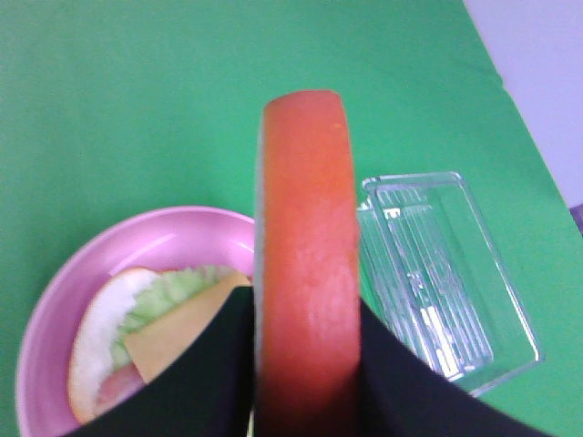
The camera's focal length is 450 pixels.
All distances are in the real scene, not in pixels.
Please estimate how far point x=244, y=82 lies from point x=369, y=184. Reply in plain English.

About 16.2 centimeters.

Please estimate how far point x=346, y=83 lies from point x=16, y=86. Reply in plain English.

About 33.8 centimeters.

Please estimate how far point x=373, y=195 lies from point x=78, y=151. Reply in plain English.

About 25.3 centimeters.

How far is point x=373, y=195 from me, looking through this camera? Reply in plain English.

42.3 centimeters or so.

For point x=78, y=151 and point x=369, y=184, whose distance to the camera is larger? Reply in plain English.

That would be point x=369, y=184.

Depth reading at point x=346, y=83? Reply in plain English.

Around 53.3 centimeters.

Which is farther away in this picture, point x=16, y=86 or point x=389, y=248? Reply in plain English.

I think point x=389, y=248.

